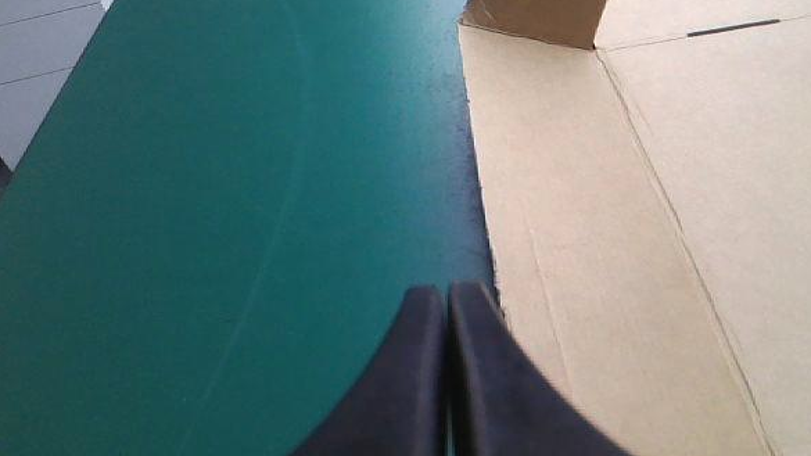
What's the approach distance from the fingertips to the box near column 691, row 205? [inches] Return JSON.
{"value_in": 8.5}
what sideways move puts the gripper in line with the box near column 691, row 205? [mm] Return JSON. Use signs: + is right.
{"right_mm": 130}
